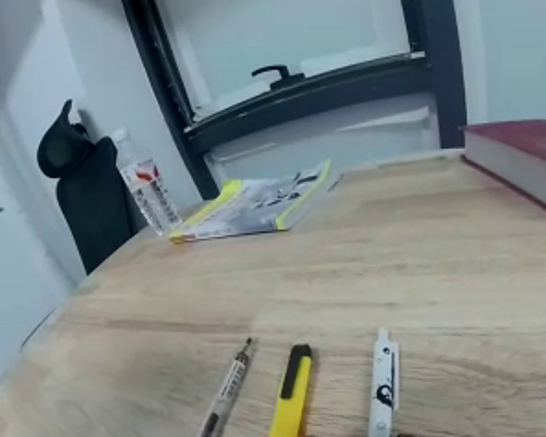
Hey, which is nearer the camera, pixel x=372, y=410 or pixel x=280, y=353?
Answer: pixel x=372, y=410
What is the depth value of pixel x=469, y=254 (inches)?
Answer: 7
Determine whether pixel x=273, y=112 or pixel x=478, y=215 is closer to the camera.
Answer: pixel x=478, y=215
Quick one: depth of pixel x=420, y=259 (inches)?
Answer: 8
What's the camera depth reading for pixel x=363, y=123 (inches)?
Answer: 34
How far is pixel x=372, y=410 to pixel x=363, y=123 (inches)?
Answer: 35
